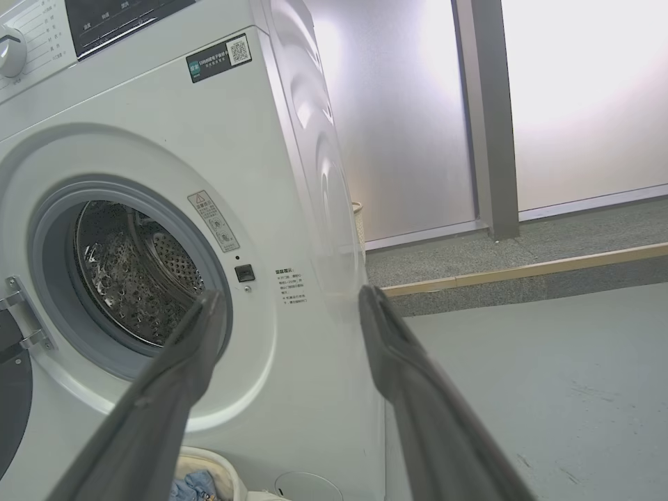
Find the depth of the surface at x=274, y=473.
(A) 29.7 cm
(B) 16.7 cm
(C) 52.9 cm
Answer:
C
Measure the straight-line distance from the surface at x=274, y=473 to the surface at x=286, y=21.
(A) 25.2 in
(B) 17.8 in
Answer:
A
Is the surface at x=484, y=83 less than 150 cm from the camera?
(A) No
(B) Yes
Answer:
B
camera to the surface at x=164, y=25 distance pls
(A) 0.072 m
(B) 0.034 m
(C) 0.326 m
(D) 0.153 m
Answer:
C
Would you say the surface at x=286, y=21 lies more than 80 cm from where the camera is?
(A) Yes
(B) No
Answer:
B
